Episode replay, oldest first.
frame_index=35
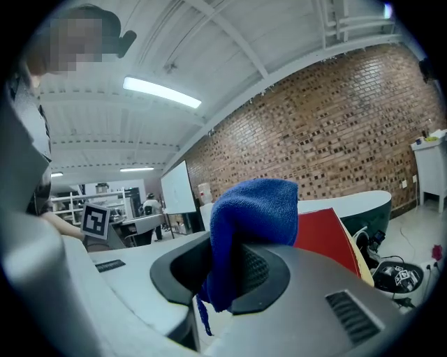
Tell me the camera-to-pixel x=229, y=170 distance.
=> Approx. 7.7ft.
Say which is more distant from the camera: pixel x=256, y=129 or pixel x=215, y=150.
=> Pixel x=215, y=150.
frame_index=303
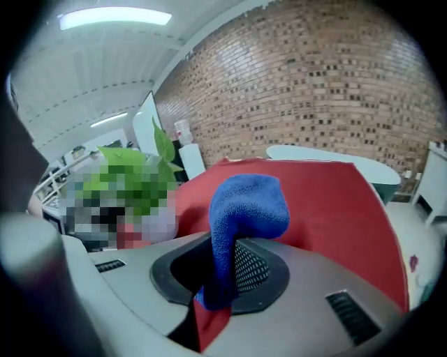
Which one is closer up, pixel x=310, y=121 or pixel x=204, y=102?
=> Pixel x=310, y=121.
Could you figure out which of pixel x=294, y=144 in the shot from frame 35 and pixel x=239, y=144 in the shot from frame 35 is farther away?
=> Pixel x=239, y=144 in the shot from frame 35.
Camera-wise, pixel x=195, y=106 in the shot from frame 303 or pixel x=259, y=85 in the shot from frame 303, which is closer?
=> Pixel x=259, y=85 in the shot from frame 303.
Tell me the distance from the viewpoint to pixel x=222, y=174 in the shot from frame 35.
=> Approx. 8.2ft.
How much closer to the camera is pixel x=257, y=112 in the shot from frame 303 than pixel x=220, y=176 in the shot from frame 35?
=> 4.2ft.
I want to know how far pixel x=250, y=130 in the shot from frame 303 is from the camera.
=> Approx. 4.7ft.
